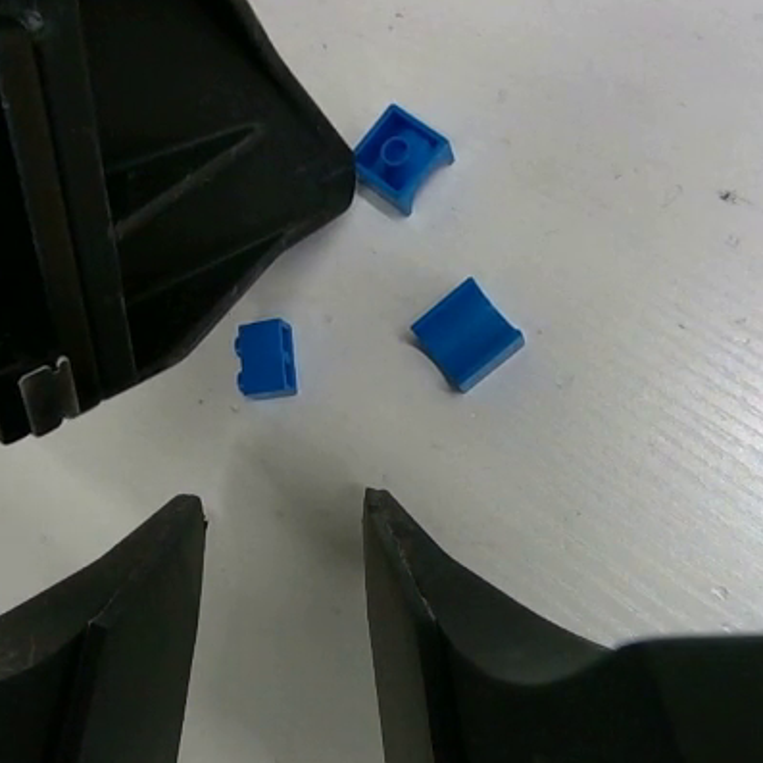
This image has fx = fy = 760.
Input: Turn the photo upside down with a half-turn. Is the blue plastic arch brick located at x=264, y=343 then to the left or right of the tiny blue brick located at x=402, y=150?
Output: right
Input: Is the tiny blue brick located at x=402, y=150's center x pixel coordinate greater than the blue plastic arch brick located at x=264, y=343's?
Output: yes
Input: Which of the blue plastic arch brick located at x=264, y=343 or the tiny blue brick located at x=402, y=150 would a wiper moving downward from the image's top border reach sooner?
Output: the tiny blue brick
